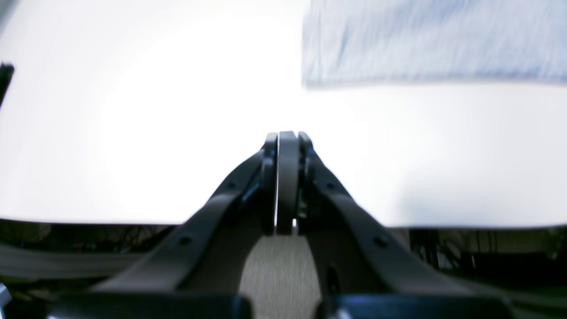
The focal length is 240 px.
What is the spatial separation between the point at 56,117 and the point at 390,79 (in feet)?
1.708

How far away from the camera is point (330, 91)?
249 mm

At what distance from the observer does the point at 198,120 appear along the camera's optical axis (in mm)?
284

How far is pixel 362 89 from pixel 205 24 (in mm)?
241

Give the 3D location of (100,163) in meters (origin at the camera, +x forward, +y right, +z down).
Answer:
(0.329, -0.259, 0.002)

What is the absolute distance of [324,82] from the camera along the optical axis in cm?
25.1

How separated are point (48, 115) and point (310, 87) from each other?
468 mm

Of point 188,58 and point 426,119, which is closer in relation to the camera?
point 426,119

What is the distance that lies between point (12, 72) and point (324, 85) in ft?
2.250

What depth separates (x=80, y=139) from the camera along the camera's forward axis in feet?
1.185

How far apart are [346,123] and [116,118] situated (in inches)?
12.68

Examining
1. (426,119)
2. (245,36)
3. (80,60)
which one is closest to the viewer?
(426,119)

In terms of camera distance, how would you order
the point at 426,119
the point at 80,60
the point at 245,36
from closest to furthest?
the point at 426,119, the point at 245,36, the point at 80,60

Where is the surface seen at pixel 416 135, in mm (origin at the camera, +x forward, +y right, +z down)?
(212, 113, -23)

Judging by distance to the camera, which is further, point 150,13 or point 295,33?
point 150,13

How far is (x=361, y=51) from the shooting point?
0.813ft

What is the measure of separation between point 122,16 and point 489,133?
565 mm

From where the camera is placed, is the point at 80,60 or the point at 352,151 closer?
the point at 352,151

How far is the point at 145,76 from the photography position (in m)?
0.346

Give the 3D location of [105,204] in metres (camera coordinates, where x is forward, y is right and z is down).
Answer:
(0.306, -0.235, 0.055)

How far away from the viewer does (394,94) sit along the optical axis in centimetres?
22.8

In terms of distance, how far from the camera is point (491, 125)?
19.7cm

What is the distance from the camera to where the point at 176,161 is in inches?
11.04
